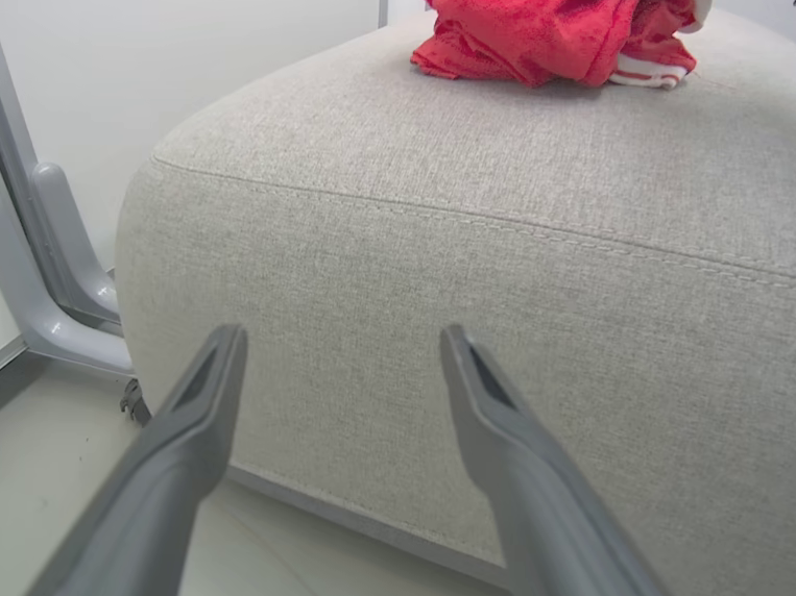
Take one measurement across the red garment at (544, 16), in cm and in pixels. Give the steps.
Actual size ≈ 15.5 cm
Edge pixels: (438, 16), (704, 16)
Apparent size = 704 - 438 = 266 px
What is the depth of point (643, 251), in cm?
21.4
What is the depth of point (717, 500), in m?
0.23
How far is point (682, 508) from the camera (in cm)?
23.5
